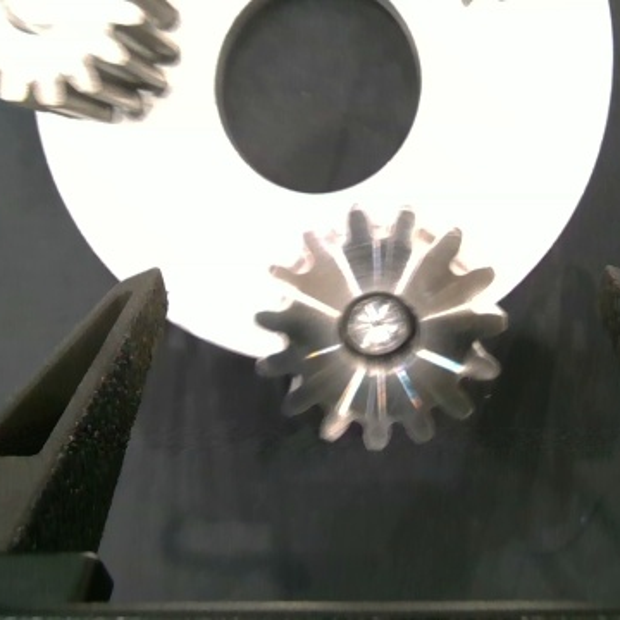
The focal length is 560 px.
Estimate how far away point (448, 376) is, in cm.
10.4
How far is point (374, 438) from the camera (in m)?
0.108
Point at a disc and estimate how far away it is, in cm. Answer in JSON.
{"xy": [174, 207], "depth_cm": 14.0}
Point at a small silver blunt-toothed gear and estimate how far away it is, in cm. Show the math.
Location: (381, 324)
Edge pixels: (260, 325), (498, 333)
Size in the image = √((498 − 260)² + (333 − 325)²) = 238 px
Actual size ≈ 4.6 cm
Depth = focal length × actual size / size in the image = 560 × 4.6 / 238 = 10.8 cm
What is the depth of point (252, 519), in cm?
16.3
